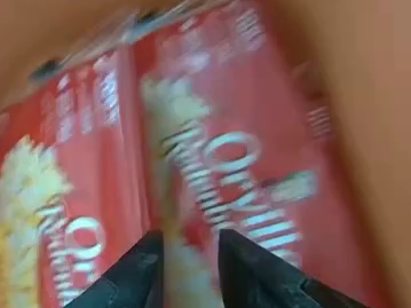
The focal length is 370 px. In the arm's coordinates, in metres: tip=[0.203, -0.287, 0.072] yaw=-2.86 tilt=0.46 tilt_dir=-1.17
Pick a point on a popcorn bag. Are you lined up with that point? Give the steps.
Popcorn bag: pixel (247, 183)
Spot straight below the gripper: (192, 247)
Offset right in the image ≈ 0.019 m
Offset up in the image ≈ 0.022 m
Image right, in the arm's axes = (cos(yaw), sin(yaw)) = (cos(-2.86), sin(-2.86)) = (-0.961, -0.278)
Image up, in the arm's axes = (-sin(yaw), cos(yaw)) = (0.278, -0.961)
Move = offset right * image right + offset up * image up = 0.019 * (-0.961, -0.278) + 0.022 * (0.278, -0.961) = (-0.012, -0.026) m
New position = tip + move = (0.203, -0.287) + (-0.012, -0.026) = (0.191, -0.313) m
Distance to move = sqrt((-0.012)^2 + (-0.026)^2) = 0.029 m
Lined up (within 0.02 m)? 0.029 >= 0.02, so no
